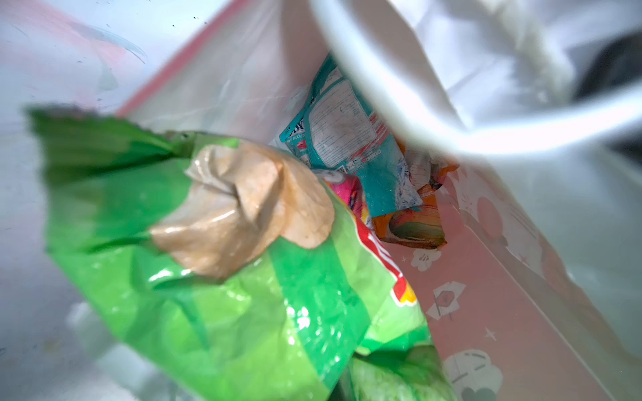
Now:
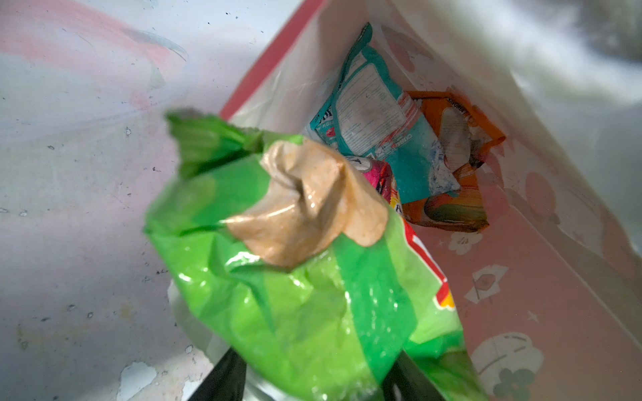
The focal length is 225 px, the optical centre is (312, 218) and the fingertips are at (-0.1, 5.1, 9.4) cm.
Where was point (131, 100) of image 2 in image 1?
[75, 102]
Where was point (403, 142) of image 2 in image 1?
[372, 157]
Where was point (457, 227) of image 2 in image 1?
[419, 244]
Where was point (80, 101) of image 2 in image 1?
[8, 99]
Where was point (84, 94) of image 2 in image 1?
[14, 92]
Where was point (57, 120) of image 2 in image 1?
out of view
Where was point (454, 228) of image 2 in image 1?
[416, 245]
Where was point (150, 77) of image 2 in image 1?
[100, 78]
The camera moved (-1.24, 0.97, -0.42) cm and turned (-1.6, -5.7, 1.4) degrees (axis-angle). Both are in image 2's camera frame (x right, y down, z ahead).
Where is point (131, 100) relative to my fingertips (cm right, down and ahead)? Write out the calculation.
Match in image 1: (75, 102)
Lens distortion: small
With the camera's turn undone = (75, 102) rotated by (1.6, 5.7, -1.4) degrees = (113, 110)
Disparity in x = 113 - 131 = -18 px
Pixels from centre = 113 - 312 = -199 px
Depth = (focal length * move right - pixels from centre * move ahead) / disparity = (225 * (-1.24) - (-199) * (-0.42)) / (-18) = (-279 - 83.58) / (-18) = -362.58 / (-18) = 20.1 cm
Right of the camera ≈ -16.1 cm
Down from the camera ≈ -10.0 cm
From the fingertips = (right, down, depth) - fingertips = (-16.1, -10.0, 20.1) - (-0.1, 5.1, 9.4) = (-16.0, -15.1, 10.7) cm
If I closed now, would that point be between the fingertips? no
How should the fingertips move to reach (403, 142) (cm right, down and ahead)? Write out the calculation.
Match in image 1: (372, 157)
Lens distortion: small
With the camera's turn undone = (372, 157) rotated by (1.6, 5.7, -1.4) degrees = (396, 146)
Disparity in x = 396 - 403 = -7 px, too small to triangulate
Depth by eye ≈ 19.7 cm
Right of the camera ≈ 7.9 cm
Down from the camera ≈ -6.3 cm
From the fingertips = (right, down, depth) - fingertips = (7.9, -6.3, 19.7) - (-0.1, 5.1, 9.4) = (8.0, -11.4, 10.3) cm
If I closed now, would that point be between the fingertips? no
